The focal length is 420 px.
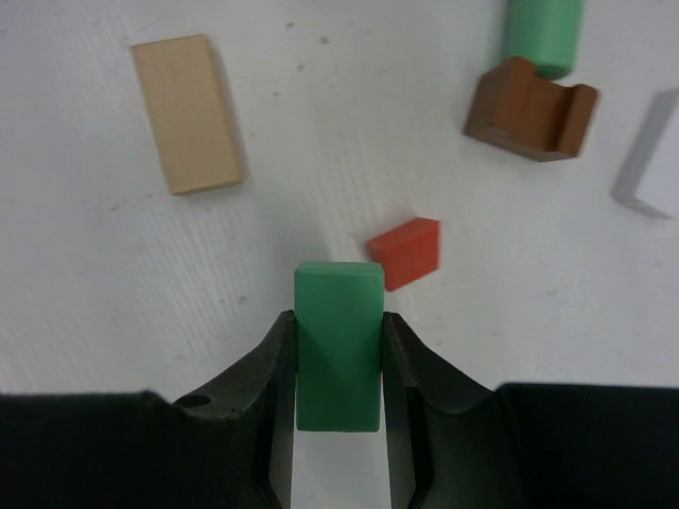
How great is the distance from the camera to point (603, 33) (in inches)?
8.11

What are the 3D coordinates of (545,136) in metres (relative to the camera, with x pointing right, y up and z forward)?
(0.088, 0.056, 0.184)

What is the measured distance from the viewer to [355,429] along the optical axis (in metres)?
0.14

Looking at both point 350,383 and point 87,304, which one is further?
point 87,304

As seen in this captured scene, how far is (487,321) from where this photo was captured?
216 mm

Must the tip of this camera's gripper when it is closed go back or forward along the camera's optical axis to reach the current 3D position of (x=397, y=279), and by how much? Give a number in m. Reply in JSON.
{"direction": "forward", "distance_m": 0.045}

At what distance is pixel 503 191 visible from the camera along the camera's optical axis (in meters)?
0.21

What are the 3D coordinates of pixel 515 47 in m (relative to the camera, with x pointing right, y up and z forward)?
(0.073, 0.094, 0.180)

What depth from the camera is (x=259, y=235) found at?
191mm

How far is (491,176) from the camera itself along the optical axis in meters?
0.21

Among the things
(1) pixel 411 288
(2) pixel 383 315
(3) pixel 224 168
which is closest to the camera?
(2) pixel 383 315

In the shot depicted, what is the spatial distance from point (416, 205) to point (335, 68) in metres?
0.07

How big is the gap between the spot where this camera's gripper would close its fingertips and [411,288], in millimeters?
66

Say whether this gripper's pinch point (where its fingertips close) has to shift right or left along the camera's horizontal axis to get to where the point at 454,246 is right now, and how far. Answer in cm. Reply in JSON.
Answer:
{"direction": "right", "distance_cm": 5.4}

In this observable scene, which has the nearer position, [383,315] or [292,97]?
[383,315]

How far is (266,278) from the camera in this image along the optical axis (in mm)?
194

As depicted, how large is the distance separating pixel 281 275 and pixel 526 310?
0.423 feet

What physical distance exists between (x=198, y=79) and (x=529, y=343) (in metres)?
0.20

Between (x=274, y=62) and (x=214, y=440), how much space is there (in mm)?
173

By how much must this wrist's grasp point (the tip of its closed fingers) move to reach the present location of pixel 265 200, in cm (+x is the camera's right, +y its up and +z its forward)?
(-3.6, 4.5, 4.0)

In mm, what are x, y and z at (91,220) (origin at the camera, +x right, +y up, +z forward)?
(-110, 18, 178)

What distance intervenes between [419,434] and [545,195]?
0.612ft

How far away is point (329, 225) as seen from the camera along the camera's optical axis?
0.20m

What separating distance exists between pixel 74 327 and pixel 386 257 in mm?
141

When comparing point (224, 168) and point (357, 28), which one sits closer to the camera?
point (224, 168)

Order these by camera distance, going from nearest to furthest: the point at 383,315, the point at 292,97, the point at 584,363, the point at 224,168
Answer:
the point at 383,315, the point at 224,168, the point at 292,97, the point at 584,363

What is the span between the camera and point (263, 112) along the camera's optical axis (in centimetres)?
18.4
